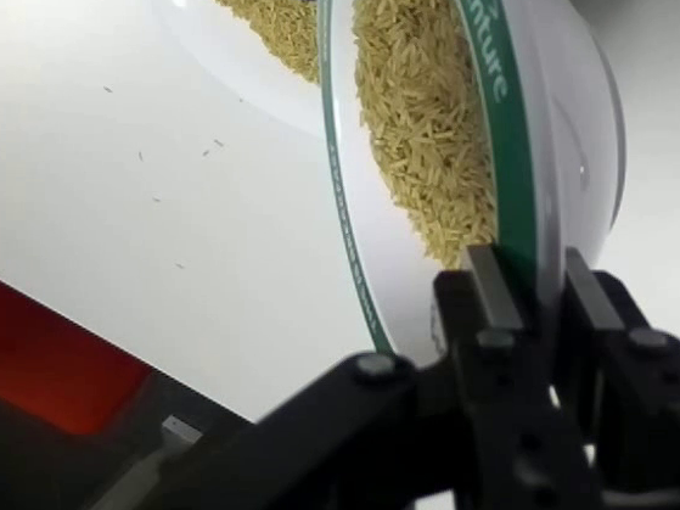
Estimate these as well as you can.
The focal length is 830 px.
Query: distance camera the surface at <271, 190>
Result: 572 millimeters
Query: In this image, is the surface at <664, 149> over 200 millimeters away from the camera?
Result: yes
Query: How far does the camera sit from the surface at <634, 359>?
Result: 121 millimeters
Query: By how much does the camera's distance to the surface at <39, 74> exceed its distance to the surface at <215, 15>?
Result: 174 millimeters
